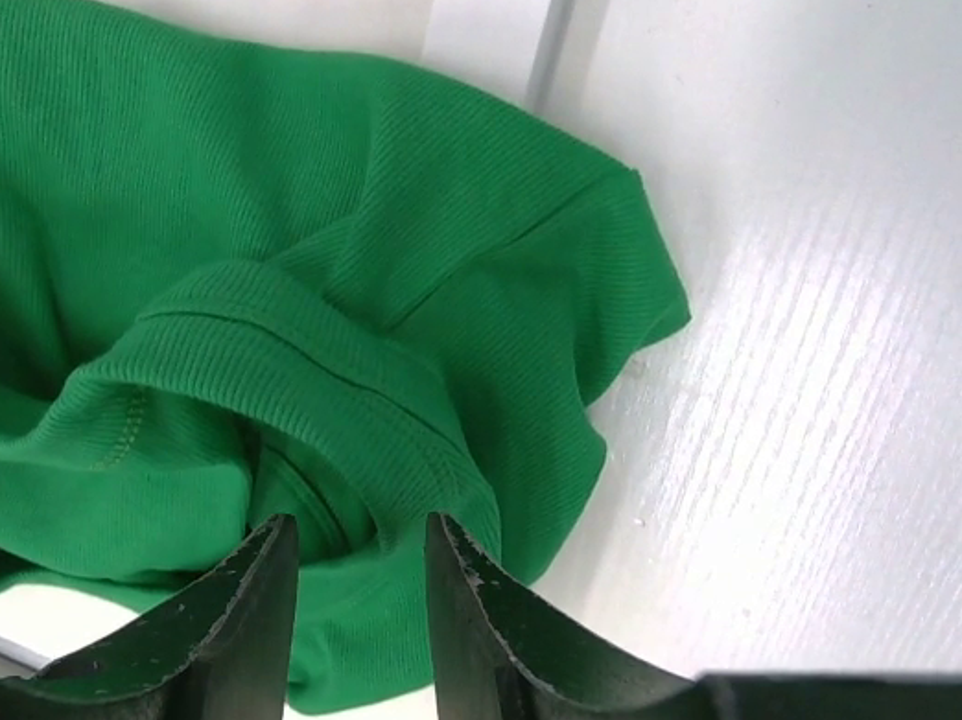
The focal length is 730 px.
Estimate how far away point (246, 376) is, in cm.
14.2
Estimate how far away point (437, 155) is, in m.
0.16
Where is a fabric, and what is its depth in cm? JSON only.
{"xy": [190, 334], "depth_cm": 14.7}
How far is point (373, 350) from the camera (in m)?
0.16
